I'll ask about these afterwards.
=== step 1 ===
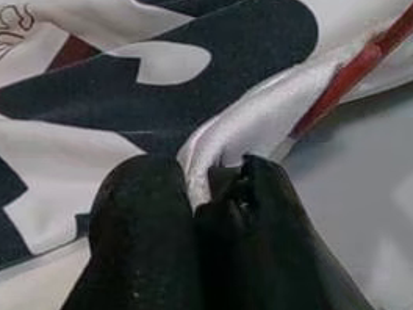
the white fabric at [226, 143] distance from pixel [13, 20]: 133 mm
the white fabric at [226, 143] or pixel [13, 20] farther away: Pixel [13, 20]
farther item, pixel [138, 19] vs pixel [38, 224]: Pixel [138, 19]
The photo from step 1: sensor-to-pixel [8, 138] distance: 172 mm
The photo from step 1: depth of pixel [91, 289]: 69 mm
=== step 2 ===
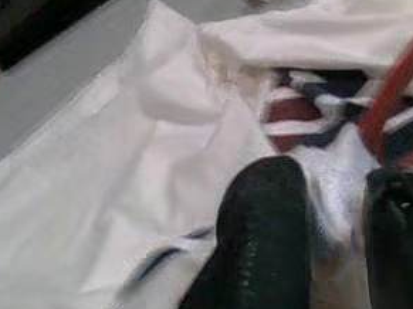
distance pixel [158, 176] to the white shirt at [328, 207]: 249 mm
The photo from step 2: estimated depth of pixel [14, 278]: 349 mm
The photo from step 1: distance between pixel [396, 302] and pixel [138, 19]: 113 mm
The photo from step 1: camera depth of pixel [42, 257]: 159 mm
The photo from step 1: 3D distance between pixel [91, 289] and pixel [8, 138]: 113 mm
